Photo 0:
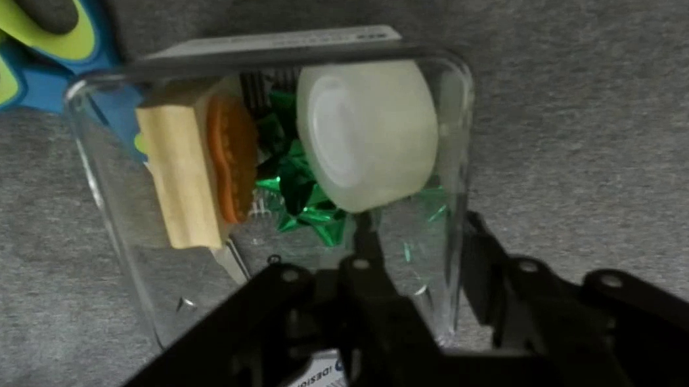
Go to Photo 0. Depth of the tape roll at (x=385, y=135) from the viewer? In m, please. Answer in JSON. {"result_m": 0.141}
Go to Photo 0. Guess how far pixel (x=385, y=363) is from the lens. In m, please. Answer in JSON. {"result_m": 0.084}
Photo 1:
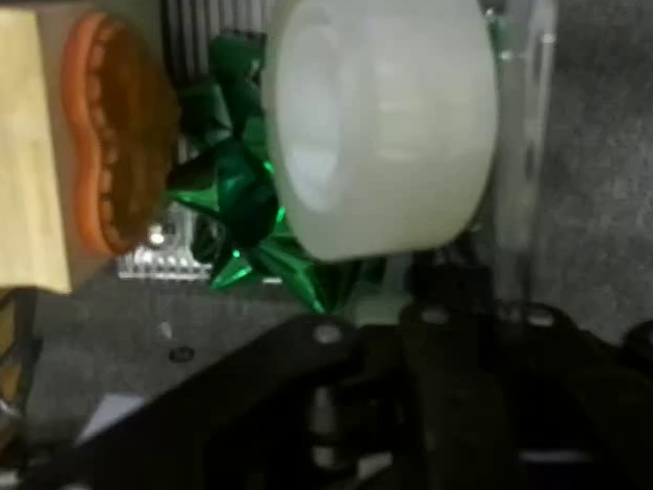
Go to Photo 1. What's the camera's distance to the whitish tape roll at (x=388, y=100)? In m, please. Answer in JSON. {"result_m": 0.108}
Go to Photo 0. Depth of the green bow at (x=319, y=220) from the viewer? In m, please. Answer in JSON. {"result_m": 0.204}
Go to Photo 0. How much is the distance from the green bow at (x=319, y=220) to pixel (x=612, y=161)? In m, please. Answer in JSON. {"result_m": 0.130}
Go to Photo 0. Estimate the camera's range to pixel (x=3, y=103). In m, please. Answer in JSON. {"result_m": 0.182}
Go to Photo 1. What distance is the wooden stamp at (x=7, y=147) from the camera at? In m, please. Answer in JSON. {"result_m": 0.133}
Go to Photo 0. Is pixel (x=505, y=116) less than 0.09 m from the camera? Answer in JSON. {"result": false}
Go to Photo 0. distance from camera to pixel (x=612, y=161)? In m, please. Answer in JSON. {"result_m": 0.212}
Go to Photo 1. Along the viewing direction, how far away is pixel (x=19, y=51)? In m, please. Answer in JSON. {"result_m": 0.126}
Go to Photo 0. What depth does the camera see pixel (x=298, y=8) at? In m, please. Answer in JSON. {"result_m": 0.177}
